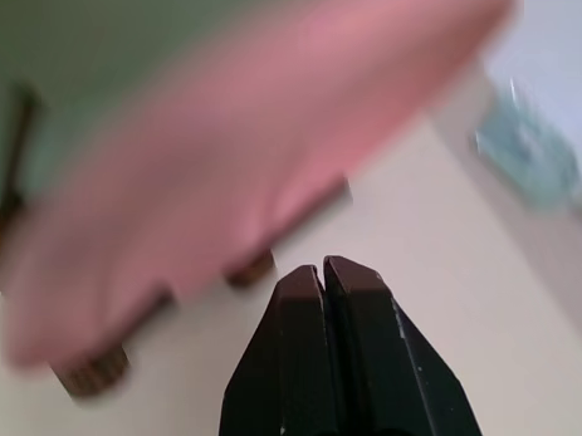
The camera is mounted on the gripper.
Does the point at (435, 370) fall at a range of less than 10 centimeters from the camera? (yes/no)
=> yes
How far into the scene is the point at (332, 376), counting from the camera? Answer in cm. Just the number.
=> 6.4
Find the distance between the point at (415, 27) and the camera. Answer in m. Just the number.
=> 0.096
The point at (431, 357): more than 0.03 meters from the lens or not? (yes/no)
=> yes
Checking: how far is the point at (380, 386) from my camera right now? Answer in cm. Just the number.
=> 6.1
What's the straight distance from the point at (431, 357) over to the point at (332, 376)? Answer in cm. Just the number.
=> 1.5
